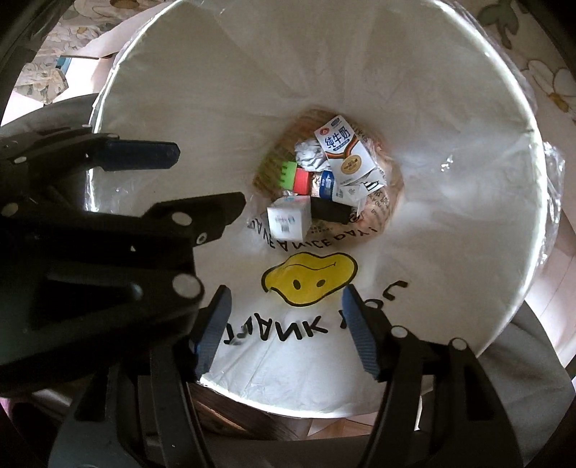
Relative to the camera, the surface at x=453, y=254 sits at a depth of 10.2cm.
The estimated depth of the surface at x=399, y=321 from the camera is 12.9cm.
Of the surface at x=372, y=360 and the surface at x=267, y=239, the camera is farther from the surface at x=267, y=239.
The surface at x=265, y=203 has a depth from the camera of 30.7cm.
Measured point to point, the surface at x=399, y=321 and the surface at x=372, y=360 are 7.6cm apart.
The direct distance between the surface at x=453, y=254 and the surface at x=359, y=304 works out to 6.8cm.
